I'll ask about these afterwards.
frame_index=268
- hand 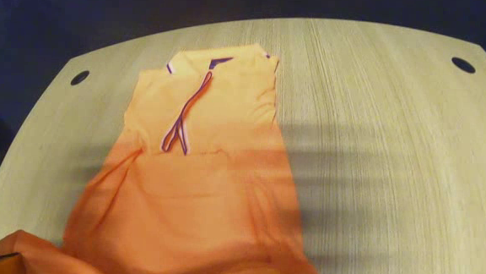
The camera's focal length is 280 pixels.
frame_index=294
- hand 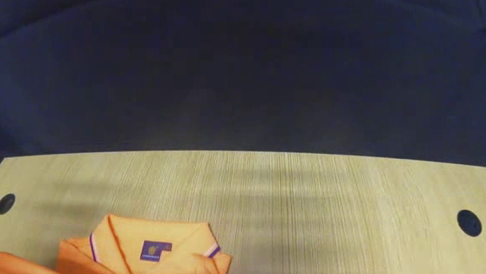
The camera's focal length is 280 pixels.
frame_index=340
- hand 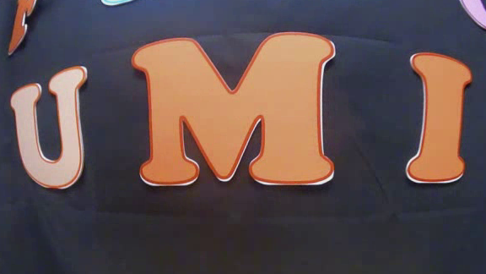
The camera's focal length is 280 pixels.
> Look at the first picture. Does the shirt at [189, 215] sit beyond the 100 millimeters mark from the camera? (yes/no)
Yes
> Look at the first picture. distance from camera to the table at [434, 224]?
211 millimeters
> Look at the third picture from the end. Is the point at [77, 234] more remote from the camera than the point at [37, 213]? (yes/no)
No
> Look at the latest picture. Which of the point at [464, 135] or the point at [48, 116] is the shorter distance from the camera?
The point at [464, 135]
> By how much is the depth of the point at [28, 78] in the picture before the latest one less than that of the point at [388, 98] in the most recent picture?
119 millimeters
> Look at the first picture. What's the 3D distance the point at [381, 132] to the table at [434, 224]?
138 millimeters
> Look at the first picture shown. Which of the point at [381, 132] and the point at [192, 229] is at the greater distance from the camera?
The point at [381, 132]
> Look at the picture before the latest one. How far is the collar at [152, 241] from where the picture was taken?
309 millimeters
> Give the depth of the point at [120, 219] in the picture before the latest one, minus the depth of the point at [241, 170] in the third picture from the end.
50 millimeters
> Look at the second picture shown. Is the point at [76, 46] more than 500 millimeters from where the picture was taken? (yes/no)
No
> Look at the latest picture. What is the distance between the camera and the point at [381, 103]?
442 millimeters
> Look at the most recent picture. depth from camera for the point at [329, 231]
473 millimeters
